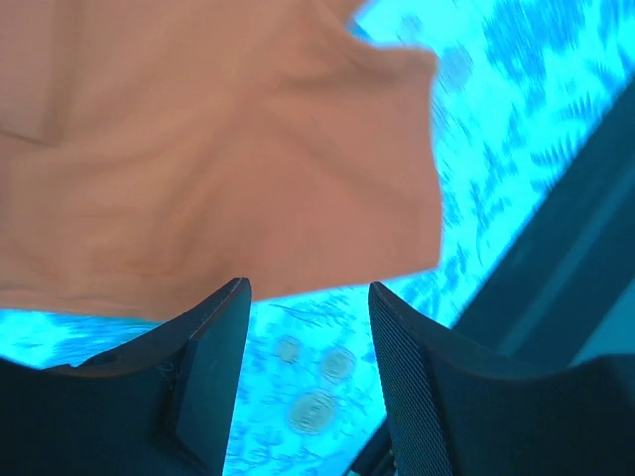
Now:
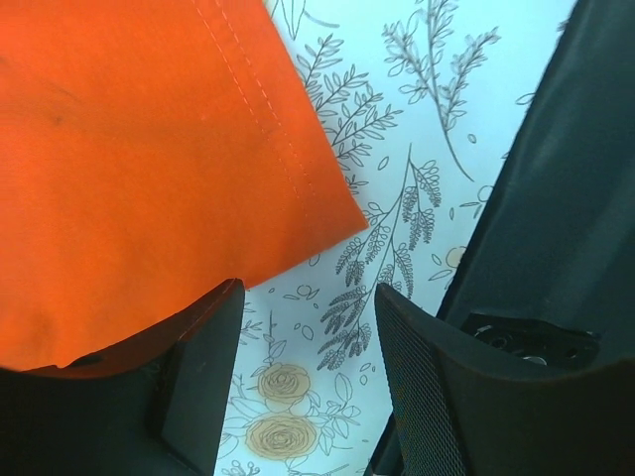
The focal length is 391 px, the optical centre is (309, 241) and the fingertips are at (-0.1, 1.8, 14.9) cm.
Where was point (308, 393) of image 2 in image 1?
[347, 377]
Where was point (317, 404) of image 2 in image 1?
[348, 388]
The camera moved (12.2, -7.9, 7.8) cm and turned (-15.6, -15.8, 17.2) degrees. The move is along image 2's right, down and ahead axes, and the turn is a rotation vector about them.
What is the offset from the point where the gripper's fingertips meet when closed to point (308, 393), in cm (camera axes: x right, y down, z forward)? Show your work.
Same point in image 1: (347, 377)
Lens distortion: small
Without the rotation = (347, 377) rotated by (15.6, 15.8, -17.2) degrees = (481, 238)
Disparity in x = 481 − 308 = 173 px
Pixels from centre = 481 − 309 = 172 px
Depth = (focal length × move right − pixels from centre × move ahead) / disparity = (391 × 12.2 − 172 × 7.8) / 173 = (4770.2 − 1341.6) / 173 = 3428.6 / 173 = 19.8 cm
Right of the camera = (x − centre x) × depth / focal length = (308 − 309) × 19.8 / 391 = -0.1 cm
Down from the camera = (y − centre y) × depth / focal length = (393 − 241) × 19.8 / 391 = 7.7 cm
Offset = (right, down, depth) − fingertips = (-0.1, 7.7, 19.8) − (-0.1, 1.8, 14.9) = (0.0, 5.9, 4.9) cm
Between the fingers? no
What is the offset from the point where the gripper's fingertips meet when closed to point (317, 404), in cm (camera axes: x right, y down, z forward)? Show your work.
Same point in image 1: (348, 388)
Lens distortion: small
Without the rotation = (348, 388) rotated by (15.6, 15.8, -17.2) degrees = (484, 248)
Disparity in x = 484 − 317 = 167 px
Pixels from centre = 484 − 309 = 175 px
Depth = (focal length × move right − pixels from centre × move ahead) / disparity = (391 × 12.2 − 175 × 7.8) / 167 = (4770.2 − 1365) / 167 = 3405.2 / 167 = 20.4 cm
Right of the camera = (x − centre x) × depth / focal length = (317 − 309) × 20.4 / 391 = 0.4 cm
Down from the camera = (y − centre y) × depth / focal length = (404 − 241) × 20.4 / 391 = 8.5 cm
Offset = (right, down, depth) − fingertips = (0.4, 8.5, 20.4) − (-0.1, 1.8, 14.9) = (0.5, 6.7, 5.5) cm
Between the fingers? no
